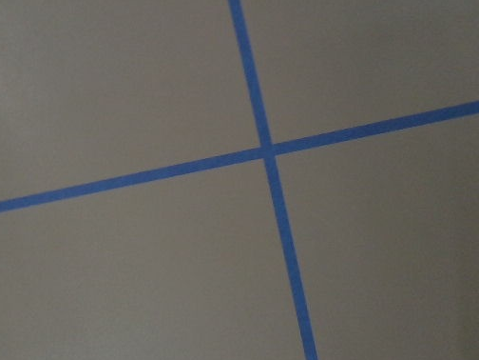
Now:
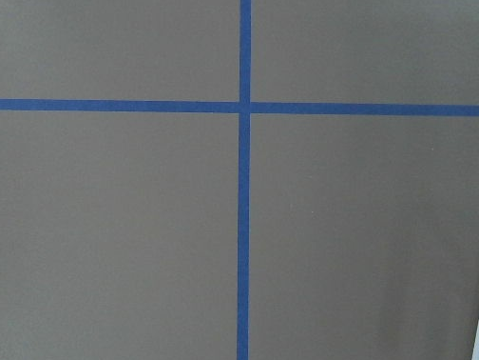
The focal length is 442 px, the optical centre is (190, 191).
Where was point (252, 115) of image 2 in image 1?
[277, 157]
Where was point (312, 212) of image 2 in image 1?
[361, 244]
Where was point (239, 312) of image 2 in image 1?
[305, 358]
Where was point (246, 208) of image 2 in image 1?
[291, 253]
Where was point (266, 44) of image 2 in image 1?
[276, 80]
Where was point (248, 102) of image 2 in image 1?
[270, 145]
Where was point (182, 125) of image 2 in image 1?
[207, 183]
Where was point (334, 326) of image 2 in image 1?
[408, 355]
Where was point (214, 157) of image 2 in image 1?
[247, 208]
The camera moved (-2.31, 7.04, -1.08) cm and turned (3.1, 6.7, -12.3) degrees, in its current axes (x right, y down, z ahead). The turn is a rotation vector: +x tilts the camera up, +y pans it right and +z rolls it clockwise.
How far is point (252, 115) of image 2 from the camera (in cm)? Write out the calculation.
Match in image 1: (277, 157)
Lens distortion: small
Corrected for the turn = (277, 157) rotated by (-3.1, -6.7, 12.3) degrees = (227, 195)
Shift in y = 195 − 115 = 80 px
Pixels from centre = 195 − 191 = 4 px
Depth = (focal length × move down − pixels from centre × move ahead) / shift = (442 × 7.04 − 4 × (-1.08)) / 80 = (3111.68 − (-4.32)) / 80 = 3116 / 80 = 39.0 cm
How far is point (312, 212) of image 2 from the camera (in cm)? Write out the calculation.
Match in image 1: (361, 244)
Lens distortion: small
Corrected for the turn = (361, 244) rotated by (-3.1, -6.7, 12.3) degrees = (289, 295)
Shift in y = 295 − 212 = 83 px
Pixels from centre = 295 − 191 = 104 px
Depth = (focal length × move down − pixels from centre × move ahead) / shift = (442 × 7.04 − 104 × (-1.08)) / 83 = (3111.68 − (-112.32)) / 83 = 3224 / 83 = 38.8 cm
